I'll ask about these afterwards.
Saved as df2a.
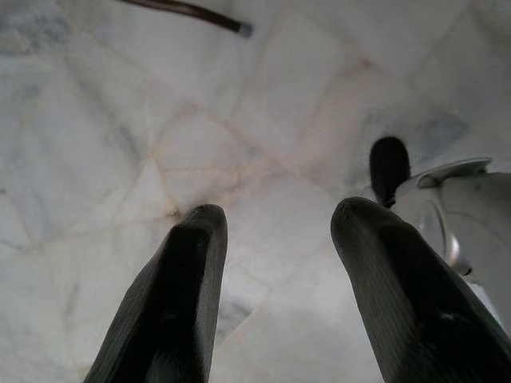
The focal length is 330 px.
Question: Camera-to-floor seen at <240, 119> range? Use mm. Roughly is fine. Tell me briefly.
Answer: 669 mm or so.

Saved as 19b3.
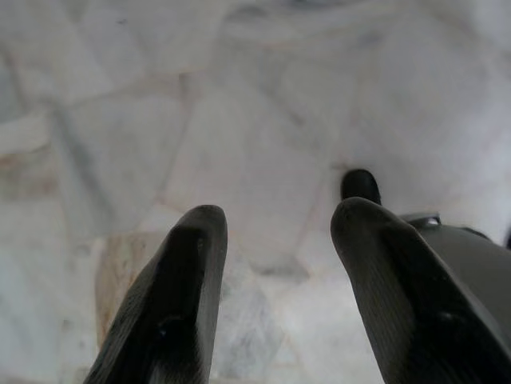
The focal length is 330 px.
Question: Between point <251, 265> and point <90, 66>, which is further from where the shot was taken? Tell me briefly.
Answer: That's point <90, 66>.

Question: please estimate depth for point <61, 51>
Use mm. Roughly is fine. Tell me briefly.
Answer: Somewhere near 852 mm.

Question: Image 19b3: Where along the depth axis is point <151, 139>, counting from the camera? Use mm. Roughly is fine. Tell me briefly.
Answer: It's 783 mm away.

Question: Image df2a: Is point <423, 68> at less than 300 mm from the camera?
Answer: no

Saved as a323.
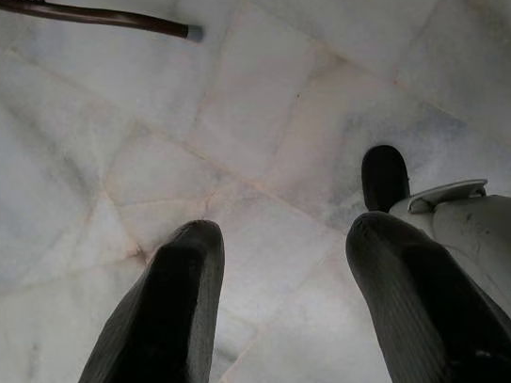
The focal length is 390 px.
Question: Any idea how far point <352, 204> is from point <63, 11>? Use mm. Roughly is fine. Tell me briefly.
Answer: Around 540 mm, point to point.

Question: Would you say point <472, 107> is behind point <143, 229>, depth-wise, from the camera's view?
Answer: no

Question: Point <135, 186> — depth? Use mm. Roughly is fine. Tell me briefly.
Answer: The depth is 711 mm.

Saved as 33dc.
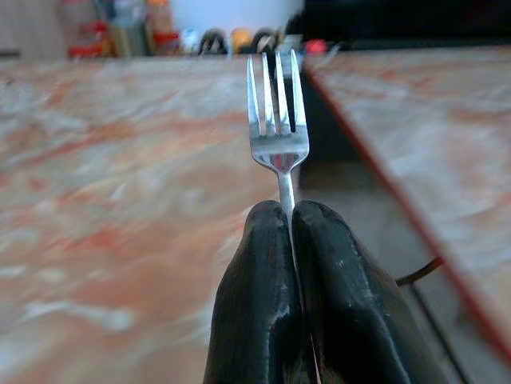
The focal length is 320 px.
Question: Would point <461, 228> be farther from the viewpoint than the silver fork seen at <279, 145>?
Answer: yes

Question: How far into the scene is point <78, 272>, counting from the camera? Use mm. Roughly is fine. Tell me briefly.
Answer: Maybe 232 mm.

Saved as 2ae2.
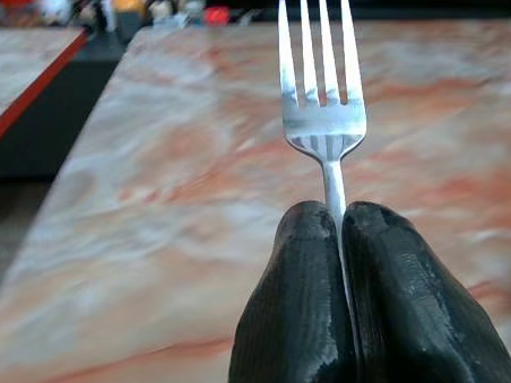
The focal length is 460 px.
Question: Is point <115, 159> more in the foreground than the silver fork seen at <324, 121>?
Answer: no

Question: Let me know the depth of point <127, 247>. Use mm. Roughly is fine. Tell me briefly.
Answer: Maybe 328 mm.

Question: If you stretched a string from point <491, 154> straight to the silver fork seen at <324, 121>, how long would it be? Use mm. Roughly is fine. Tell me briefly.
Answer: Estimated: 369 mm.

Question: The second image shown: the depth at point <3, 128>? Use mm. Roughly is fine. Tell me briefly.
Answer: About 860 mm from the camera.

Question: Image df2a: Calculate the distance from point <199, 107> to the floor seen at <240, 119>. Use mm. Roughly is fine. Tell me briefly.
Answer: My estimate is 92 mm.

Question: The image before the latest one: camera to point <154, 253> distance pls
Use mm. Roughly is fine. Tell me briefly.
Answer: Depth: 246 mm.

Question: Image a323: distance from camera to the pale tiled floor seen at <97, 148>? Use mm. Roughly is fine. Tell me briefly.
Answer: Around 718 mm.

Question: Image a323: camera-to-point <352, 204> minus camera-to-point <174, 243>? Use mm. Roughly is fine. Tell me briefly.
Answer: The gap is 569 mm.

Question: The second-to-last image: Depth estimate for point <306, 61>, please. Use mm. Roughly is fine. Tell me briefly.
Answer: It's roughly 763 mm from the lens.

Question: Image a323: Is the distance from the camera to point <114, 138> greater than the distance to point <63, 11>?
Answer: yes

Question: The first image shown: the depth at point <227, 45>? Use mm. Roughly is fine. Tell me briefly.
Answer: Around 664 mm.

